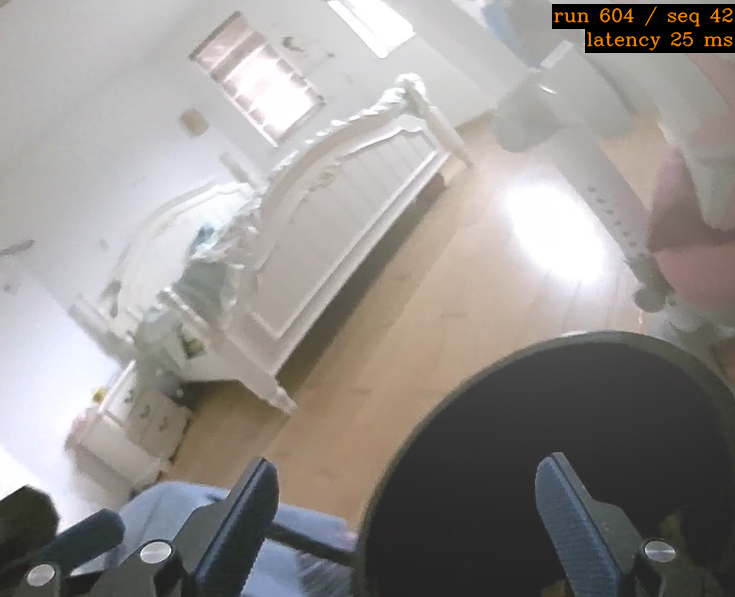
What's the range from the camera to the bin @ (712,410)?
0.6 feet
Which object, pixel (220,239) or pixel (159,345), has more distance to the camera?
pixel (159,345)
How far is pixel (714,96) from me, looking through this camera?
0.6 feet
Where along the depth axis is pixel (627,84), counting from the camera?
0.9 feet
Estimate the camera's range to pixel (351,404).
4.6 feet
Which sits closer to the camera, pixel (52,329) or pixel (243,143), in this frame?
pixel (52,329)
